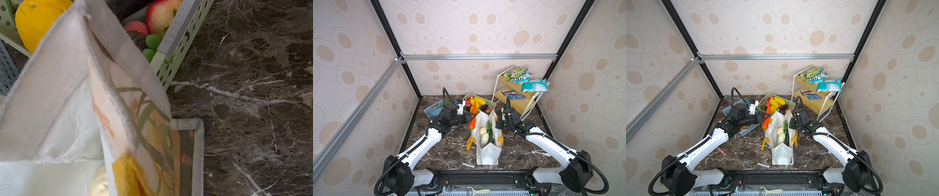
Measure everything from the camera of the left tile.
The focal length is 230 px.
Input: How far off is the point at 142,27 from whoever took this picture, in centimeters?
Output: ~29.1 centimeters
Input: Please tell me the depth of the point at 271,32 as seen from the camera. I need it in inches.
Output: ~11.0 inches
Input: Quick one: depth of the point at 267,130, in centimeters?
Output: ~24.9 centimeters
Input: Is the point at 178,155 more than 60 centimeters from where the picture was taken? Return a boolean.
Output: False
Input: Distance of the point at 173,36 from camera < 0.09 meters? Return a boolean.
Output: False
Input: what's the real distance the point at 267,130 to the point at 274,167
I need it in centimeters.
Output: ~3.6 centimeters
